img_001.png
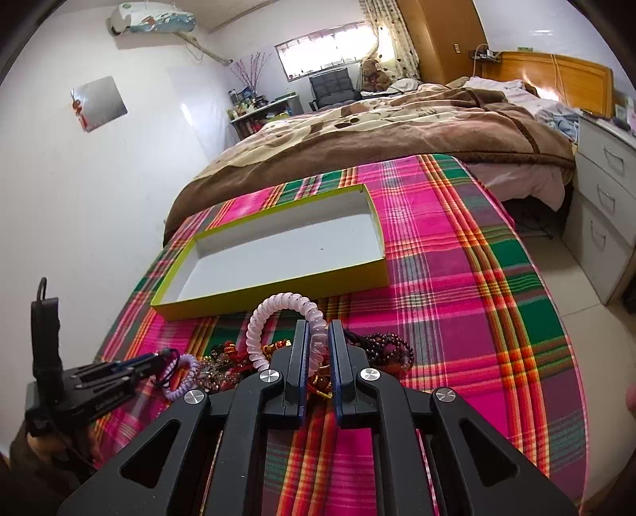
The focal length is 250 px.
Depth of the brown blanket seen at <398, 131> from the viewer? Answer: 72.6 centimeters from the camera.
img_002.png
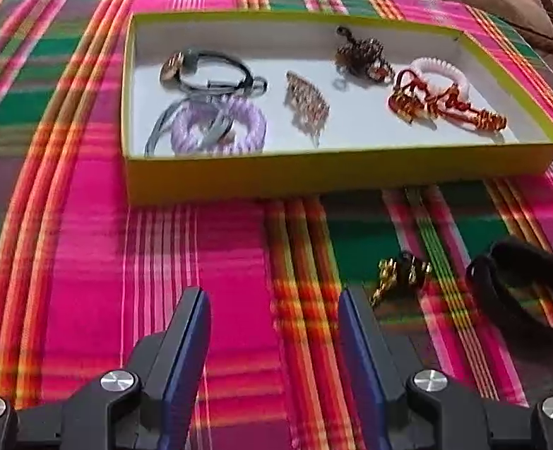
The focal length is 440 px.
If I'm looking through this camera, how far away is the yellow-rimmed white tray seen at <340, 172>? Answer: 21.0 centimeters or so.
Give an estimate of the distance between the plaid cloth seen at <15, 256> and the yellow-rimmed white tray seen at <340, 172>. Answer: It comes to 16.0 centimeters.
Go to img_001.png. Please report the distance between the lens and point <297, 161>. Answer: Depth: 77.1 centimeters.
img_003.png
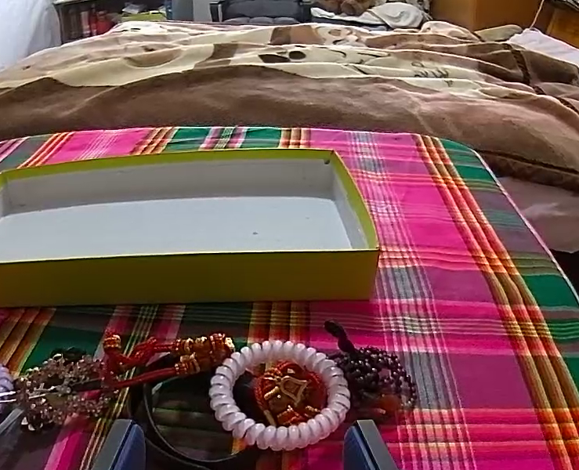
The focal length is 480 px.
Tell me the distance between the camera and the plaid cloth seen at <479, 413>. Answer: It's roughly 19.7 centimeters from the lens.
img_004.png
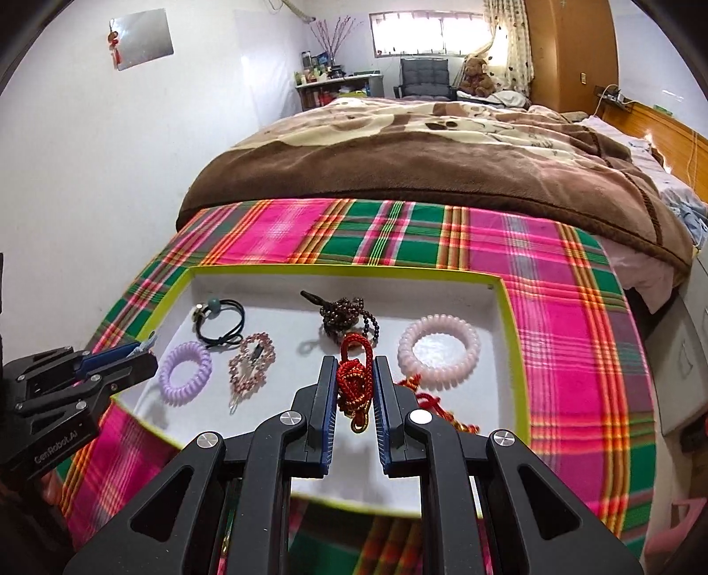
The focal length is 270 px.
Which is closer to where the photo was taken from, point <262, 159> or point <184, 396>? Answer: That would be point <184, 396>.
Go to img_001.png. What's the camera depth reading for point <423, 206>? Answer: Depth: 27.3 centimeters.
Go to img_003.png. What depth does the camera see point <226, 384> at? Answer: Estimated at 17.9 centimeters.
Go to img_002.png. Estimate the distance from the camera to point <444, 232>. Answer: It's 22.2 centimeters away.
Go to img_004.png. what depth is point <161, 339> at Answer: 20.2 centimeters, roughly.
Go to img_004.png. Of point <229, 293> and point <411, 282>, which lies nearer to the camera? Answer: Point <411, 282> is closer to the camera.
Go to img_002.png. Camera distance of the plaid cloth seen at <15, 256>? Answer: Somewhere near 17.1 centimeters.
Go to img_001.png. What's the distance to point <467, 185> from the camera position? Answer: Depth: 27.7 centimeters.
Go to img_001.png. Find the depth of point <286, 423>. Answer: Around 6.1 centimeters.
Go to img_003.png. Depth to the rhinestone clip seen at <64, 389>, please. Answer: Estimated at 18.0 centimeters.
